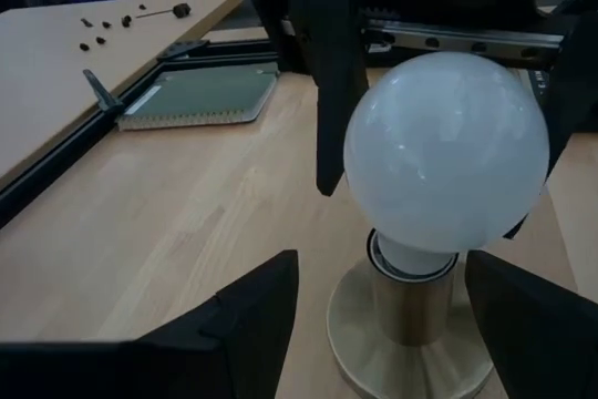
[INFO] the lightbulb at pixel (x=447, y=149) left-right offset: 0.017 m right
